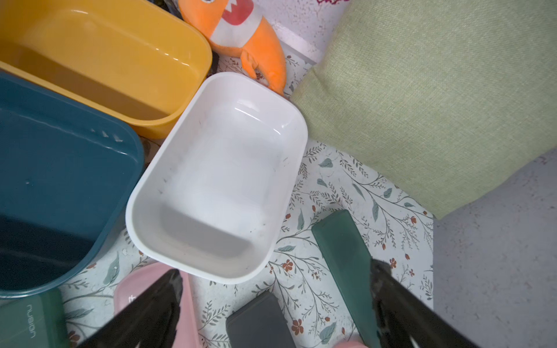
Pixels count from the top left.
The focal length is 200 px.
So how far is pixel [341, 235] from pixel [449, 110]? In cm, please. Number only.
22.2
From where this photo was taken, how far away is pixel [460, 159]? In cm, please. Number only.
30.2
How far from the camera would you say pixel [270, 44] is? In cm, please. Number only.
33.6
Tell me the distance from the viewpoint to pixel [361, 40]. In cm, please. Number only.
26.1
